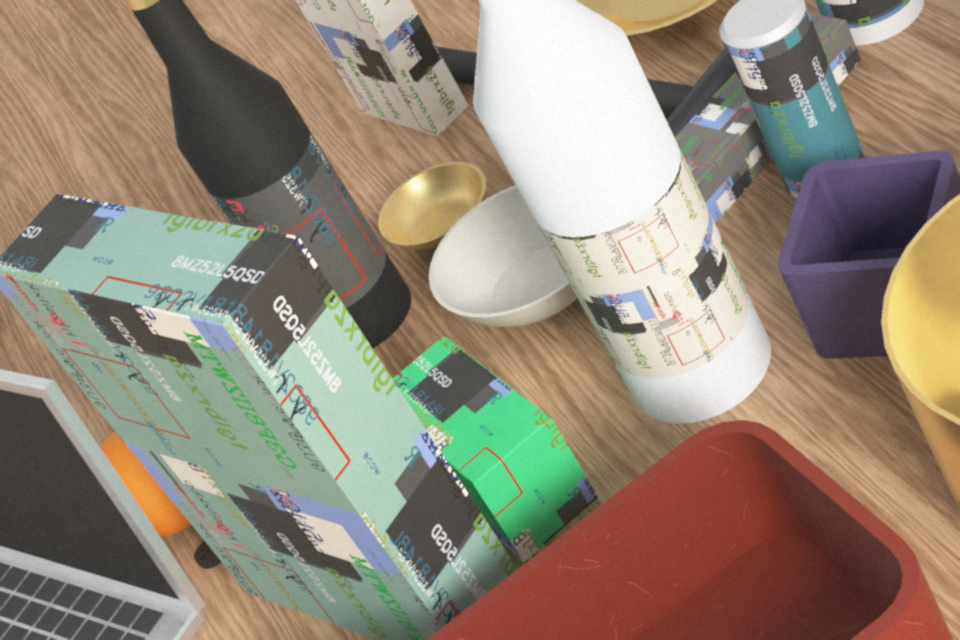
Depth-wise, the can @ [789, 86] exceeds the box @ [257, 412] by 20.5 centimetres.
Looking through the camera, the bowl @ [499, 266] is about 130.3 centimetres away.
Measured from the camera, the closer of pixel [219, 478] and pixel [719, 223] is pixel [219, 478].
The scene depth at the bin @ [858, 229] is 116.0 centimetres.
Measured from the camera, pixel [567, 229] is 104.4 centimetres away.
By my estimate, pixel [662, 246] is 105.2 centimetres from the camera.
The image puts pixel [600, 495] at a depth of 112.6 centimetres.
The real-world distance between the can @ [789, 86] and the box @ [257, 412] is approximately 40.1 centimetres.
